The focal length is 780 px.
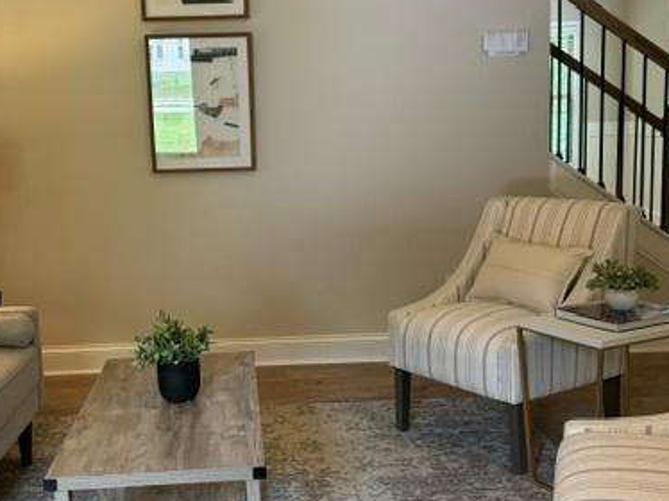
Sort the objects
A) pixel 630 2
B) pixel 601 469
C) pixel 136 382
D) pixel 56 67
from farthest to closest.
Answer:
pixel 630 2 > pixel 56 67 > pixel 136 382 > pixel 601 469

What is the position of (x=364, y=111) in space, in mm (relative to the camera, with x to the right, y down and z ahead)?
(140, -679, 3864)

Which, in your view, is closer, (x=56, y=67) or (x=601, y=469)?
(x=601, y=469)

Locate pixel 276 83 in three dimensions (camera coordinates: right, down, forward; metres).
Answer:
(-0.29, -0.81, 3.79)

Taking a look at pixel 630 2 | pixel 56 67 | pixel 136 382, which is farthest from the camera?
pixel 630 2

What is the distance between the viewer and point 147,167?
12.4 feet

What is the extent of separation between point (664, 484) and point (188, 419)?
45.7 inches

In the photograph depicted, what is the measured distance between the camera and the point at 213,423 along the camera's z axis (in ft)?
6.89

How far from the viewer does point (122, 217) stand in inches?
150

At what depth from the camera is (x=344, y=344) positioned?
4042mm

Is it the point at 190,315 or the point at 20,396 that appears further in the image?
the point at 190,315

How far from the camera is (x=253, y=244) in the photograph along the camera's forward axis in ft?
12.9

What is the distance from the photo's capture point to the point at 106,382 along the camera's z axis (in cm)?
246

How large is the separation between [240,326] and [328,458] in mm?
1238

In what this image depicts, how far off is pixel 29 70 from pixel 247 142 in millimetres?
1107

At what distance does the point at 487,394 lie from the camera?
279 cm

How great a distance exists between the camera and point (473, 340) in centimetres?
282

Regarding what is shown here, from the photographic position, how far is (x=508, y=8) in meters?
3.87

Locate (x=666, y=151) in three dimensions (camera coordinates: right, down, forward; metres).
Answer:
(1.67, -0.50, 4.15)

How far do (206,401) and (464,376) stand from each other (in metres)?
1.01

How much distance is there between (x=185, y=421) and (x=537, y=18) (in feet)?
9.04

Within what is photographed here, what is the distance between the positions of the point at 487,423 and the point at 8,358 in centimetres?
186

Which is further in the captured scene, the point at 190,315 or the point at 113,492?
the point at 190,315
